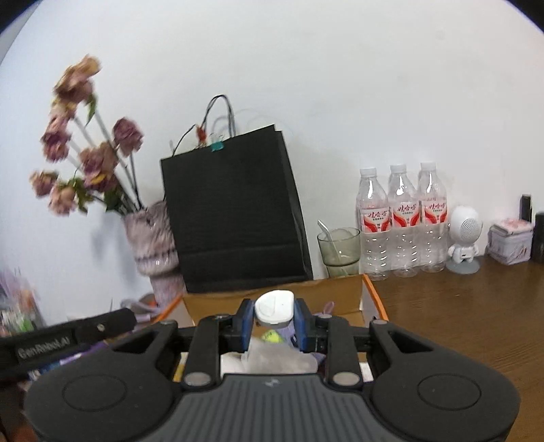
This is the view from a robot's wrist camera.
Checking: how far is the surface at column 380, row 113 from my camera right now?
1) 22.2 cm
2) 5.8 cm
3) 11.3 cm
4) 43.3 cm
4) 43.3 cm
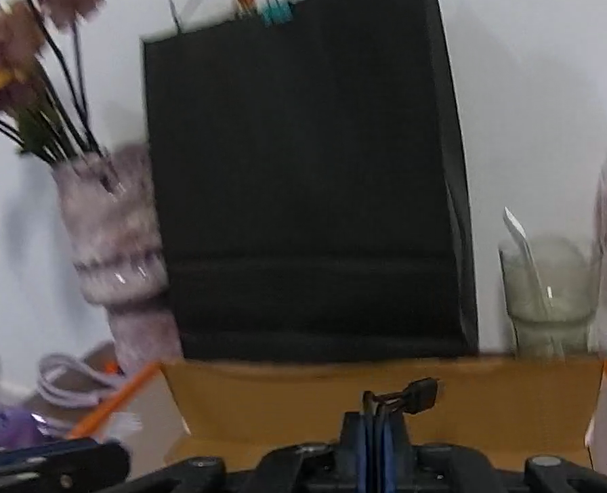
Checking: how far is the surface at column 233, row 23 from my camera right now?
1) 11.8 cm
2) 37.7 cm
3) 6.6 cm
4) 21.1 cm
2) 37.7 cm
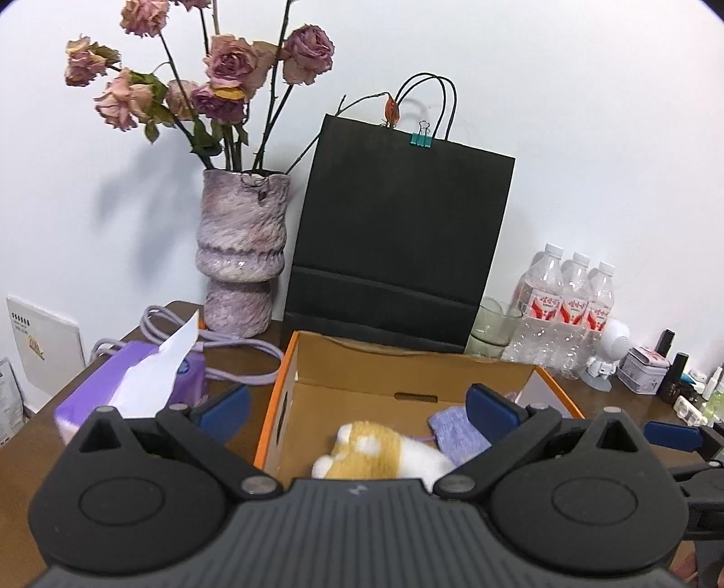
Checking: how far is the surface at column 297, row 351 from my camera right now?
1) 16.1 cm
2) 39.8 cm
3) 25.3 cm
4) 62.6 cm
2) 39.8 cm
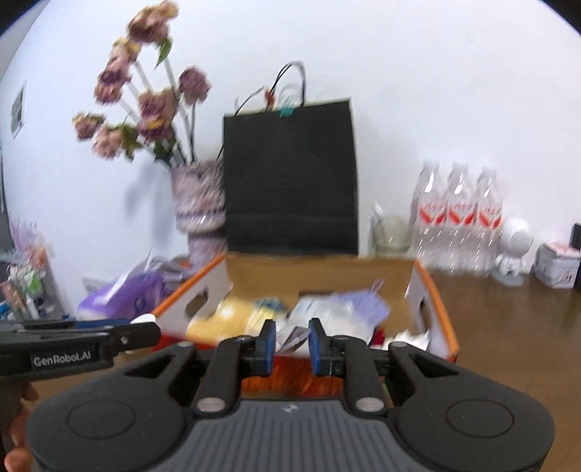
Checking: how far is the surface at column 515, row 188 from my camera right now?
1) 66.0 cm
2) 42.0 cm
2) 42.0 cm
